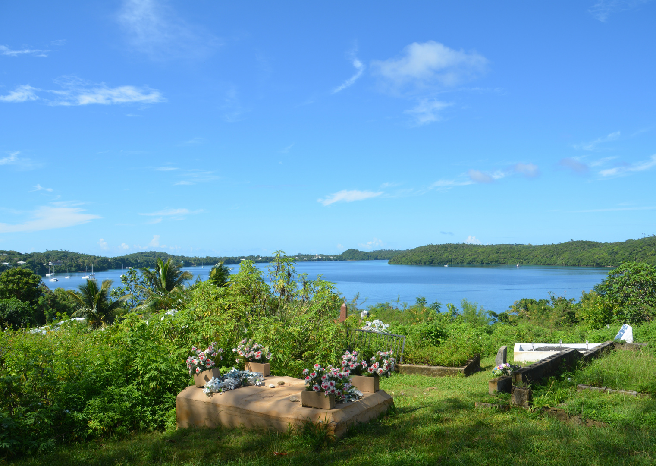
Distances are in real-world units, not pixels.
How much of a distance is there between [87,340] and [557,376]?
314 inches

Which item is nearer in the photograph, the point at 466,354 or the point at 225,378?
the point at 225,378

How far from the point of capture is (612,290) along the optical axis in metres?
14.7

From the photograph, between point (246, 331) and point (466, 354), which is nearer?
point (246, 331)

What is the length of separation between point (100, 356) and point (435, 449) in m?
4.93

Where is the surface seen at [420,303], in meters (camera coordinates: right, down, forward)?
(4.56, 3.49, 20.95)

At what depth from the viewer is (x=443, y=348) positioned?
9773 millimetres

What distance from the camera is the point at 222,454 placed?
445 centimetres

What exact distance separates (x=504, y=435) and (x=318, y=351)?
4.11 m

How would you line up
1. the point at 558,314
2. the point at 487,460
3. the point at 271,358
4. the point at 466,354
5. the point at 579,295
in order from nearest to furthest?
1. the point at 487,460
2. the point at 271,358
3. the point at 466,354
4. the point at 558,314
5. the point at 579,295

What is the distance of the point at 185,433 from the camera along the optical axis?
17.6 feet

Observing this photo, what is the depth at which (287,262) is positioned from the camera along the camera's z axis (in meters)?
9.33

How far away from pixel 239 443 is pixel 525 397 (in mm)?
3613

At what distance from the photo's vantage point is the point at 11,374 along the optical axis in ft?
18.5

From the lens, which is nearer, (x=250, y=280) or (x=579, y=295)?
(x=250, y=280)

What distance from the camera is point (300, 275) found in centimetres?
933

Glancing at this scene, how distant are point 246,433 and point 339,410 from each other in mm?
1166

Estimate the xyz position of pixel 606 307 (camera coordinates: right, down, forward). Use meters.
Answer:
(9.75, 2.60, 14.84)

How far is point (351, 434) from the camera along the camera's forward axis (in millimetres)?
4758

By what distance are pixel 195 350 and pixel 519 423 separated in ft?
14.7

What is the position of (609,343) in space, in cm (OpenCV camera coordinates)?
(614, 241, 926)

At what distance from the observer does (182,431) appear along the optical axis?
545 cm

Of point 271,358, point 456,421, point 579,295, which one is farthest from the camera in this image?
point 579,295
